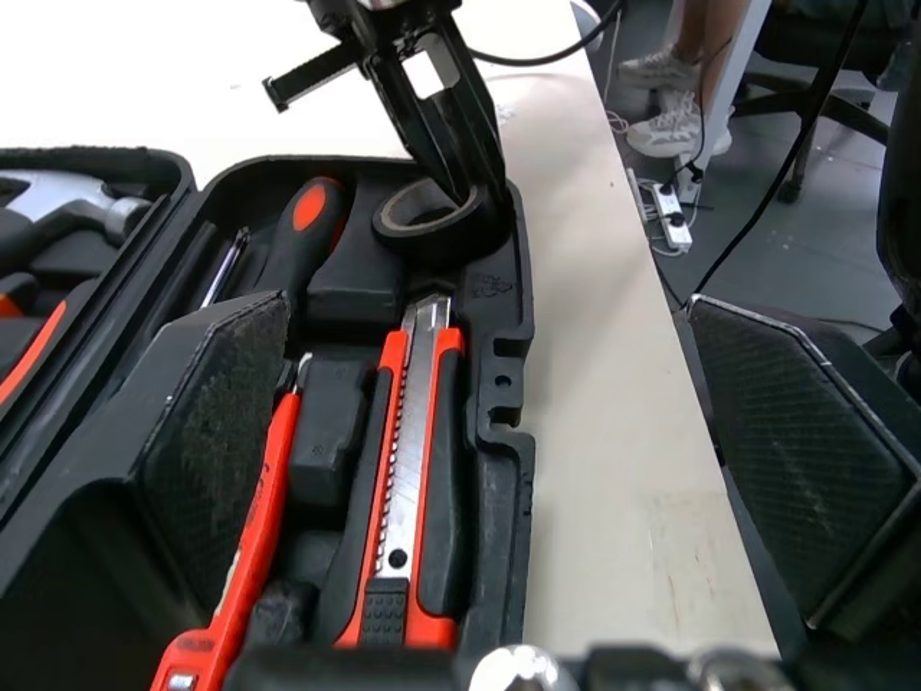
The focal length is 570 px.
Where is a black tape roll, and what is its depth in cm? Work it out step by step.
Location: (436, 233)
Endpoints: (389, 248), (488, 198)
Apparent size = √((488 − 389)² + (248 − 198)²) = 111 px
Real size ≈ 4.3 cm
Depth = focal length × real size / apparent size = 570 × 4.3 / 111 = 22.1 cm
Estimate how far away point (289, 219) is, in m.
0.231
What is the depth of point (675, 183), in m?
1.385
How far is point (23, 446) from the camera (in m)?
0.166
